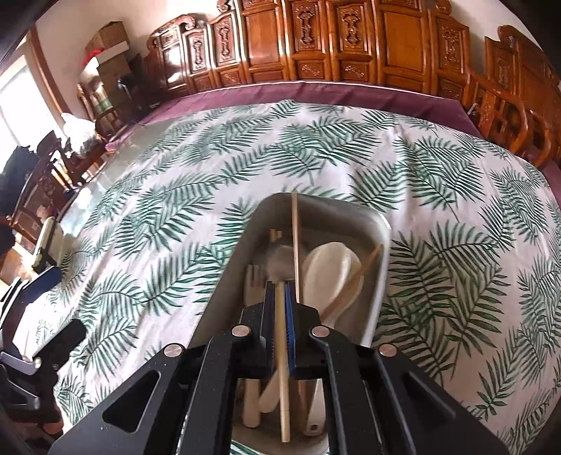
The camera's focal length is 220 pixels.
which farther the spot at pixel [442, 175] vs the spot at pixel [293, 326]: the spot at pixel [442, 175]
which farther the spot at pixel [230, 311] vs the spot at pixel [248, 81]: the spot at pixel [248, 81]
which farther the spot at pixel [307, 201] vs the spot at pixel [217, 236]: the spot at pixel [217, 236]
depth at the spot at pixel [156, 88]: 1184 mm
